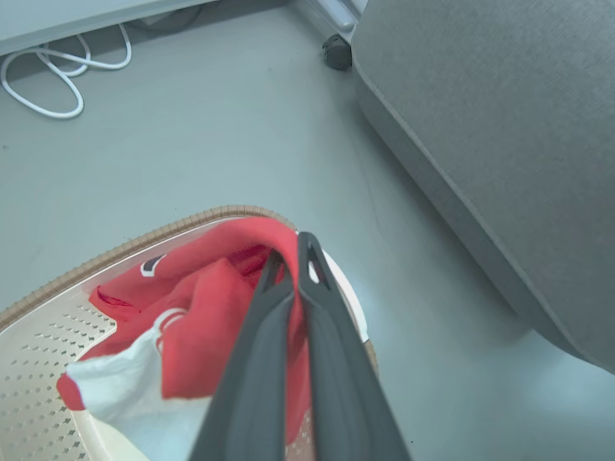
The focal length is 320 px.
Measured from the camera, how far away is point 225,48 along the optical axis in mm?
558

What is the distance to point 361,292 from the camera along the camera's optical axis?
0.456 m

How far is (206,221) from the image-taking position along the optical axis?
0.920 feet

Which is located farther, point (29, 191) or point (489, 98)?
point (29, 191)

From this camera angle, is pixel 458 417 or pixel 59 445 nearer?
pixel 59 445

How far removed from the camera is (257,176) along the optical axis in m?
0.483

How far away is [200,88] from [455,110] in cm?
40.0

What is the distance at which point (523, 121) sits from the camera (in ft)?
0.964

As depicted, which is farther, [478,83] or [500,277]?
[500,277]

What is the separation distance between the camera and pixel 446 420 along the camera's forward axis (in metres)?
0.419

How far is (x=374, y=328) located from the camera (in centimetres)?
44.2

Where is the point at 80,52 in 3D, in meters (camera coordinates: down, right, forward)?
(-0.291, -0.370, 0.483)

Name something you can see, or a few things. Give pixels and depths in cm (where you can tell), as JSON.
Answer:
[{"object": "seat", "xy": [536, 161], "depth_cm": 29.9}, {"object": "basket", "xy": [88, 266], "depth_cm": 25.0}, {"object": "clothing", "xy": [196, 314]}]

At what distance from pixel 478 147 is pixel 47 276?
53.3 cm

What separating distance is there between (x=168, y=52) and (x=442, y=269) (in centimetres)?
59.0

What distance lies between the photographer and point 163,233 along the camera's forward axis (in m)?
0.270

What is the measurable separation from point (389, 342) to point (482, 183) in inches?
9.53

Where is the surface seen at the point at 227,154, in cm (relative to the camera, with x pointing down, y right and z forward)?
(-11.9, -12.4, 48.5)
